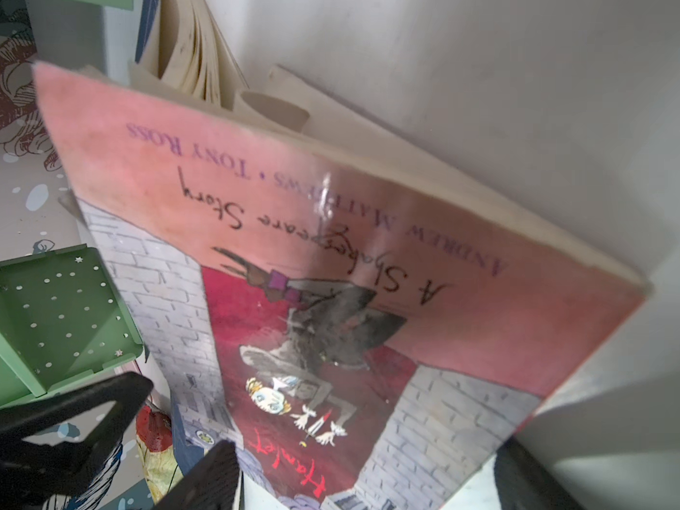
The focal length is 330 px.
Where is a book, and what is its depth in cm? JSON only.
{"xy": [365, 313], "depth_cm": 8.5}
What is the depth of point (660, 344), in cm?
6.1
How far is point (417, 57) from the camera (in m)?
0.07
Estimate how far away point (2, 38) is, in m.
0.44
